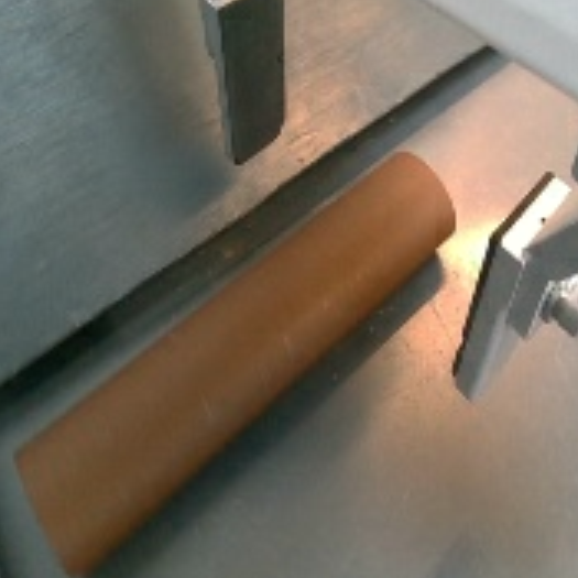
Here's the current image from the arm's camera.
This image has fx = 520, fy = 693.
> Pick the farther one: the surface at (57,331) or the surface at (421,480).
the surface at (57,331)
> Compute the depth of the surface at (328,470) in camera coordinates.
6.2 in
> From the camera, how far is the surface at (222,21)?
5.8 in
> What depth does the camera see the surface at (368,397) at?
6.6 in
